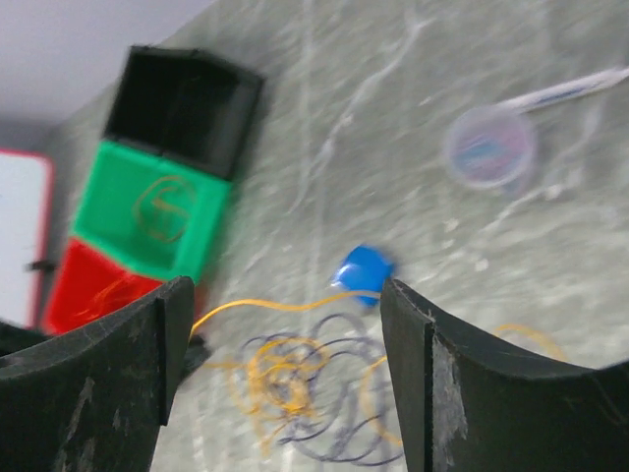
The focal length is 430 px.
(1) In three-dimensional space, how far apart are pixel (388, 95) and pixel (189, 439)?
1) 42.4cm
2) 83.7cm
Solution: 1)
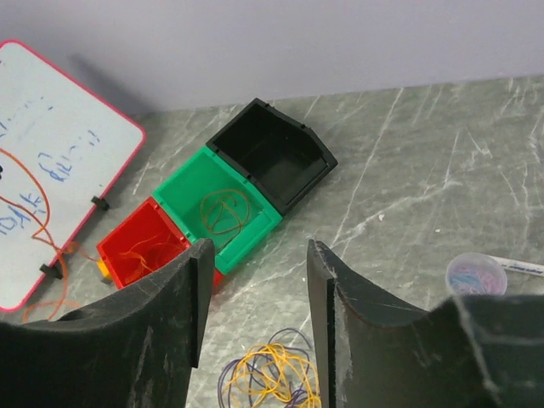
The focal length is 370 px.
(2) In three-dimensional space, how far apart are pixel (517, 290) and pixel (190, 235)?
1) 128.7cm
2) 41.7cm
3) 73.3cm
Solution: 2)
